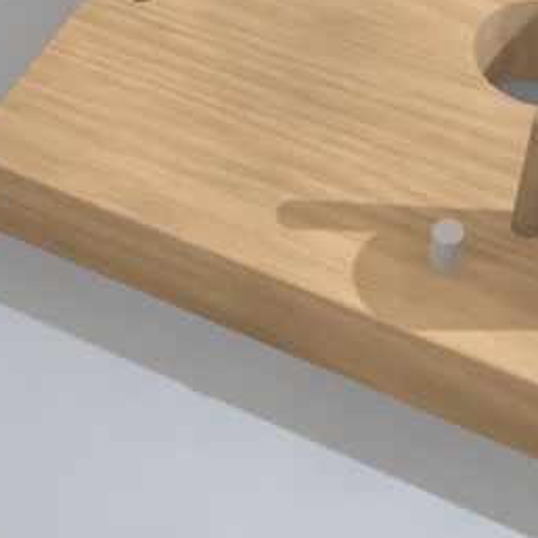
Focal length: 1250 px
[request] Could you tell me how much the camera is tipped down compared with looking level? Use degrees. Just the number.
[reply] 57
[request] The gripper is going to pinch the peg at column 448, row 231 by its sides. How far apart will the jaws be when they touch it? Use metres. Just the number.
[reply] 0.007
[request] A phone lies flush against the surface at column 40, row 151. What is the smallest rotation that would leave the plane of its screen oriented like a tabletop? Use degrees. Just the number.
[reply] 0
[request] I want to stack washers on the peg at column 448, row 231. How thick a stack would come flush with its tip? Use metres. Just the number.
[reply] 0.010
